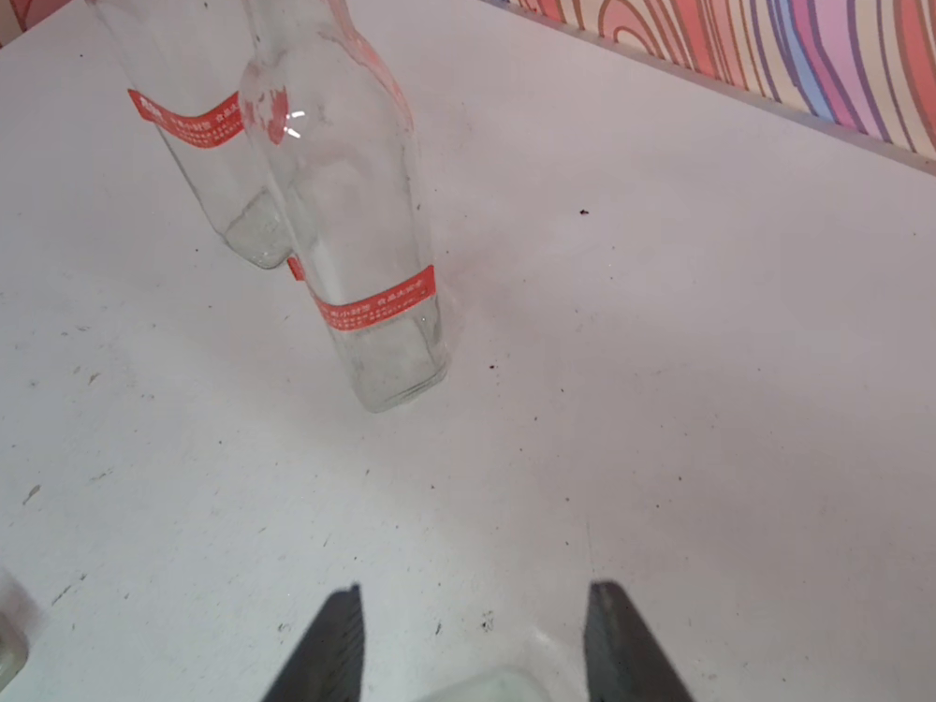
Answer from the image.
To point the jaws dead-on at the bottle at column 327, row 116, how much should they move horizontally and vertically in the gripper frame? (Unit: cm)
left: 5.2 cm, then up: 3.5 cm

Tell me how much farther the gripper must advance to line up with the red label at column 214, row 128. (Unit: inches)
9.9 in

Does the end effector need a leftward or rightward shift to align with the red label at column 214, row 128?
left

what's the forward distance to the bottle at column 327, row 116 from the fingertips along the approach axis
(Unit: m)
0.142 m

